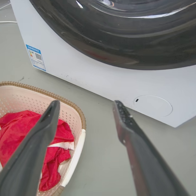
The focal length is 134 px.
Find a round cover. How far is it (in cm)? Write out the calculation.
Pixel: (153, 105)
Opposite edges: (135, 99), (170, 113)
Size in the image = sqrt((170 - 135)**2 + (113 - 99)**2) = 38 px
Physical size ~ 12.0 cm
Distance from the camera = focal length * physical size / size in the image = 134 * 12.0 / 38 = 42.3 cm
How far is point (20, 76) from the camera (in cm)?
61.4
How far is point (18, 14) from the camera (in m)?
0.402
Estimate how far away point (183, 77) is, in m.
0.314
